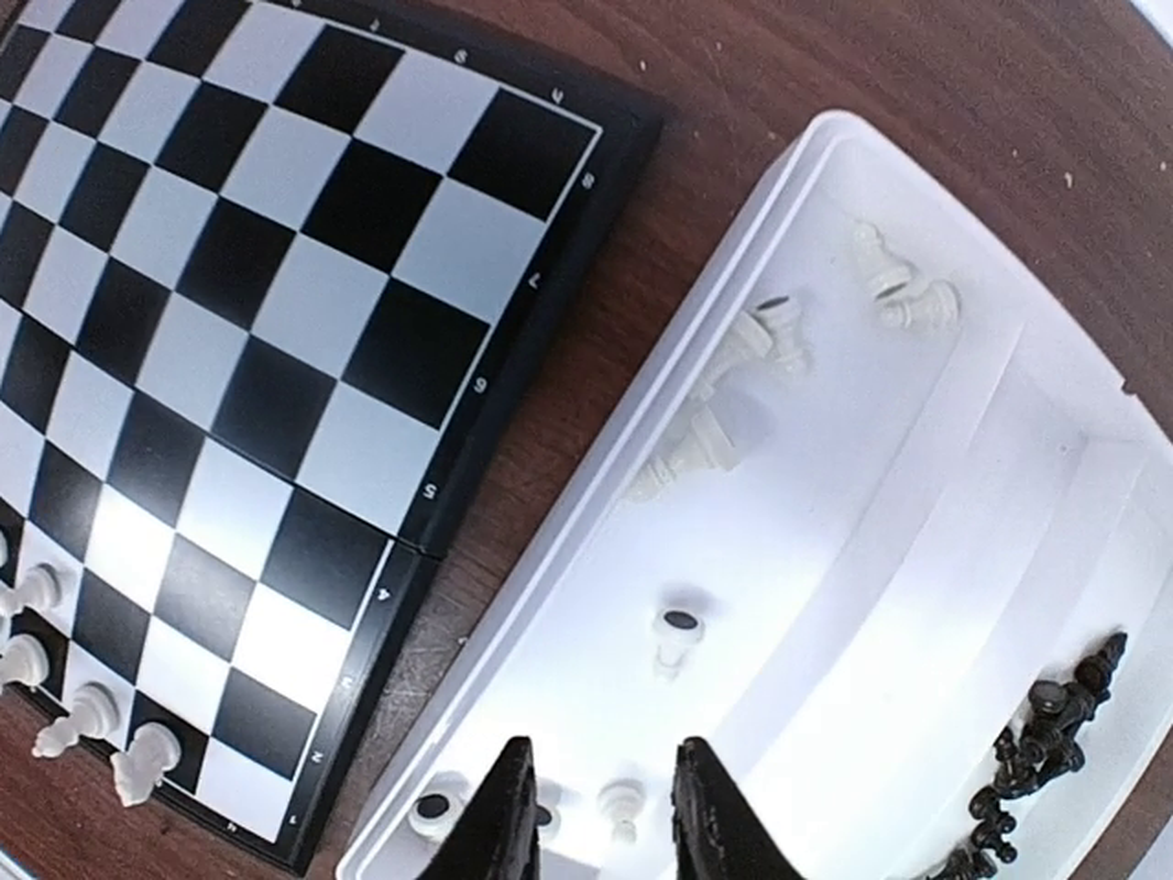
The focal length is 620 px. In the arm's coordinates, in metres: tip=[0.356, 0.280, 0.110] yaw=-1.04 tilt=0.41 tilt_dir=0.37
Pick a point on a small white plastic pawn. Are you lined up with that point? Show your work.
Small white plastic pawn: at (935, 307)
Where the gripper would land: (583, 616)
Offset right in the picture ≈ 0.112 m
Offset up in the picture ≈ 0.093 m
Picture right, in the arm's axes = (cos(yaw), sin(yaw)) = (cos(-1.04), sin(-1.04)) = (0.506, -0.862)
Picture up, in the arm's axes = (-sin(yaw), cos(yaw)) = (0.862, 0.506)
Move = offset right × picture right + offset up × picture up = 0.112 × (0.506, -0.862) + 0.093 × (0.862, 0.506) = (0.137, -0.049) m
Goal = tip + move = (0.356, 0.280) + (0.137, -0.049) = (0.493, 0.231) m
Length of the move = √(0.137² + (-0.049)²) = 0.145 m
Lined up (within 0.02 m)? 0.145 ≥ 0.02, so no
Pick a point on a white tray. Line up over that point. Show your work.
White tray: at (986, 521)
Where the gripper would land: (583, 616)
Offset right in the picture ≈ 0.144 m
Offset up in the picture ≈ 0.021 m
Picture right, in the arm's axes = (cos(yaw), sin(yaw)) = (cos(-1.04), sin(-1.04)) = (0.506, -0.862)
Picture up, in the arm's axes = (-sin(yaw), cos(yaw)) = (0.862, 0.506)
Move = offset right × picture right + offset up × picture up = 0.144 × (0.506, -0.862) + 0.021 × (0.862, 0.506) = (0.091, -0.114) m
Goal = tip + move = (0.356, 0.280) + (0.091, -0.114) = (0.447, 0.166) m
Length of the move = √(0.091² + (-0.114)²) = 0.146 m
Already lined up (within 0.02 m)? 0.146 ≥ 0.02, so no
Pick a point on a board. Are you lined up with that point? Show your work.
Board: at (303, 230)
Where the gripper would land: (583, 616)
Offset right in the picture ≈ -0.078 m
Offset up in the picture ≈ 0.113 m
Picture right, in the arm's axes = (cos(yaw), sin(yaw)) = (cos(-1.04), sin(-1.04)) = (0.506, -0.862)
Picture up, in the arm's axes = (-sin(yaw), cos(yaw)) = (0.862, 0.506)
Move = offset right × picture right + offset up × picture up = -0.078 × (0.506, -0.862) + 0.113 × (0.862, 0.506) = (0.058, 0.124) m
Goal = tip + move = (0.356, 0.280) + (0.058, 0.124) = (0.414, 0.404) m
Length of the move = √(0.058² + 0.124²) = 0.137 m
Lined up (within 0.02 m)? 0.137 ≥ 0.02, so no
